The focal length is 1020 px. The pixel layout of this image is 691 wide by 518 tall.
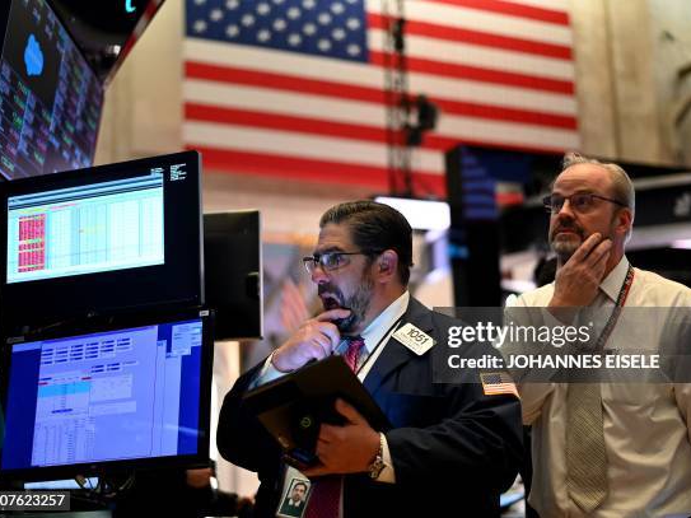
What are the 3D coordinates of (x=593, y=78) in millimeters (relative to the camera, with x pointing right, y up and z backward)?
(2756, 2007, -11236)

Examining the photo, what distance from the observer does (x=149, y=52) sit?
9.23m

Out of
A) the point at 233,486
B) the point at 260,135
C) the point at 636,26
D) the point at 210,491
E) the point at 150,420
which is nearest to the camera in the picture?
the point at 150,420

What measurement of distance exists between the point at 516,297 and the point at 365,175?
691cm

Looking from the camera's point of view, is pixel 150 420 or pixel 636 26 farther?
pixel 636 26

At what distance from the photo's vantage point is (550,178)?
9025 mm

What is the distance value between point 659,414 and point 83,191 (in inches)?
63.5

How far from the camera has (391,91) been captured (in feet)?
32.6

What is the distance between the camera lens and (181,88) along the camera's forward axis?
926cm

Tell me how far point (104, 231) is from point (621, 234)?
144 centimetres

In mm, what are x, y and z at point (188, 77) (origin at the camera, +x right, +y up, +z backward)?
(-1414, 1645, -9205)

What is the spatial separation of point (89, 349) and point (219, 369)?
529 centimetres

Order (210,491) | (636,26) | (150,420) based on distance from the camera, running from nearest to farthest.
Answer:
1. (150,420)
2. (210,491)
3. (636,26)

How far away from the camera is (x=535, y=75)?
1063 cm

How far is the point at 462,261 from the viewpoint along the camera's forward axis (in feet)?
27.2

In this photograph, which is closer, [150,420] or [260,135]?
[150,420]

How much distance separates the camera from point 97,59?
390 cm

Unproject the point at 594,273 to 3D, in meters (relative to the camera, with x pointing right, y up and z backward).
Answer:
(0.69, -0.04, -2.78)

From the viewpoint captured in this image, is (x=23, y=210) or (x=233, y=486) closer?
(x=23, y=210)

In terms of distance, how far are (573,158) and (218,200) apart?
676 centimetres

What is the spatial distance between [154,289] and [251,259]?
0.70 metres

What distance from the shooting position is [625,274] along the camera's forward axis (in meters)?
2.86

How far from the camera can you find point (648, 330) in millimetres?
2731
